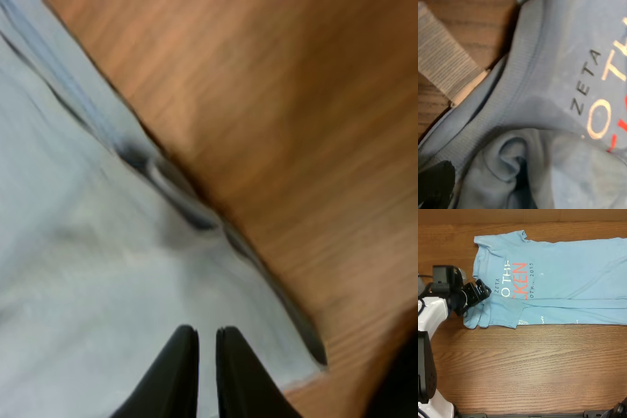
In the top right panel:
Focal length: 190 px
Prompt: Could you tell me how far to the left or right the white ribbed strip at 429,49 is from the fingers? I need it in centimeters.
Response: Maybe 6.3 centimeters to the left.

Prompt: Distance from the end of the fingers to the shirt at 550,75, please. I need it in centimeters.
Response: I'd put it at 7.7 centimeters.

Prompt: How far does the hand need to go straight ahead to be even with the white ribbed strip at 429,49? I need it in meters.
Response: 0.035 meters ahead.

